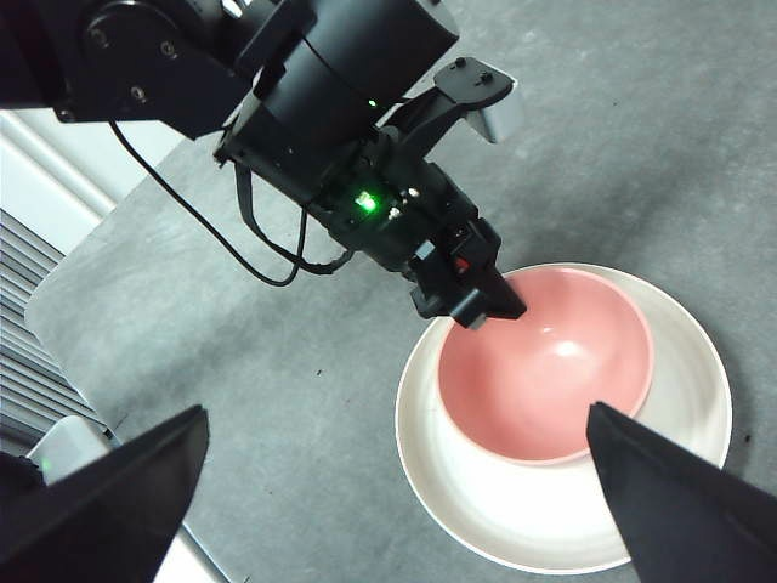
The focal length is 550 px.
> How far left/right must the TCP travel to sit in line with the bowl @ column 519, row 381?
0.081 meters right
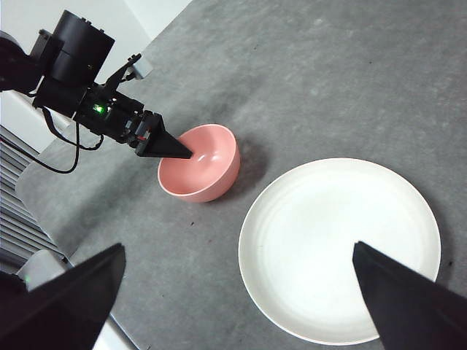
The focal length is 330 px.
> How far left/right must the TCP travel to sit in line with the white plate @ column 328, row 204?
0.104 meters right
